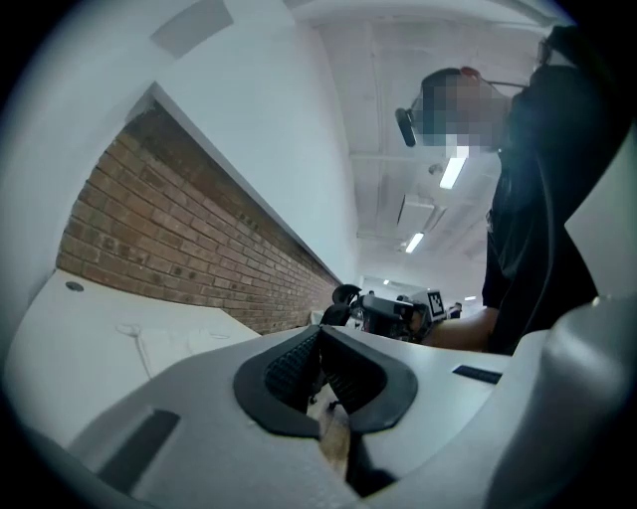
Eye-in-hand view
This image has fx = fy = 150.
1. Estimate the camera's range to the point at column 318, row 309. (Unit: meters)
about 2.46m
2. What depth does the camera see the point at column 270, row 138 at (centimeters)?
about 72cm
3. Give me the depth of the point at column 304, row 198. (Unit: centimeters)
about 119cm
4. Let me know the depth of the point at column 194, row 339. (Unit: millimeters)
about 359mm
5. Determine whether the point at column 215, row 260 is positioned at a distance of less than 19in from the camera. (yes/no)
no
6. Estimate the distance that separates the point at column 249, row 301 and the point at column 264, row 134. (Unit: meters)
about 1.08m
